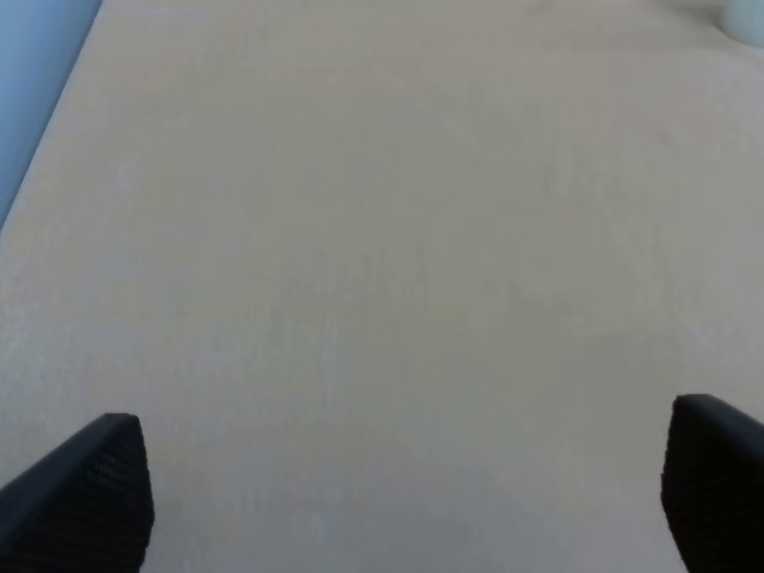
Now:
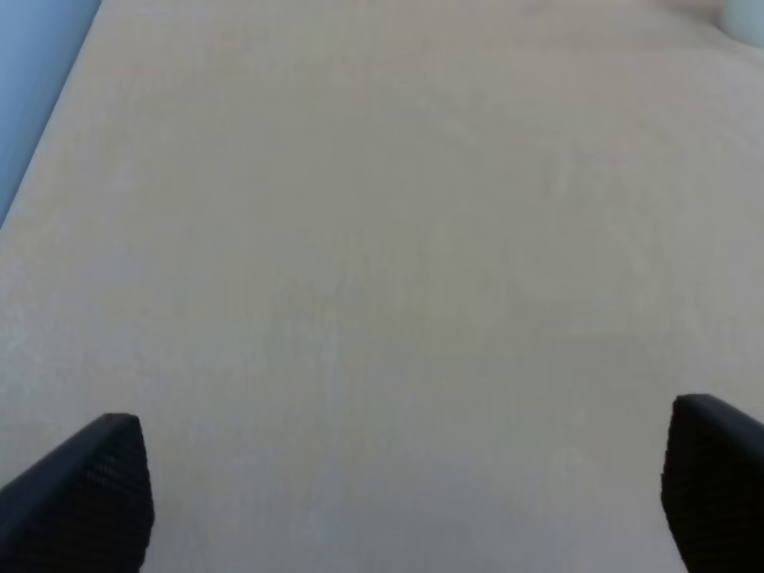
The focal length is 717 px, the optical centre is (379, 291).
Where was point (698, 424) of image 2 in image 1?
on the gripper
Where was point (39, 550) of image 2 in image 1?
on the gripper
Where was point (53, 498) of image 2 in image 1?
on the gripper
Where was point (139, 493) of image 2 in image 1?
on the gripper
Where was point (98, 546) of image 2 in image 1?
on the gripper
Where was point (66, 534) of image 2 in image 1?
on the gripper
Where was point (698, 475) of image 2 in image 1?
on the gripper
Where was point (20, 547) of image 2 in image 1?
on the gripper
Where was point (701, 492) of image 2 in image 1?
on the gripper
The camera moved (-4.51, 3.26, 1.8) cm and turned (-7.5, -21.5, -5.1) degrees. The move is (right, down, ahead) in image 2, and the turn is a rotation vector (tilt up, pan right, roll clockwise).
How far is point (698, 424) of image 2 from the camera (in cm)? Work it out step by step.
Same point in image 1: it moves with the camera, so can't triangulate
Depth by eye ≈ 11.1 cm
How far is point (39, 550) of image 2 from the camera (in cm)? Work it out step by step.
Same point in image 1: it moves with the camera, so can't triangulate
Depth by eye ≈ 8.8 cm
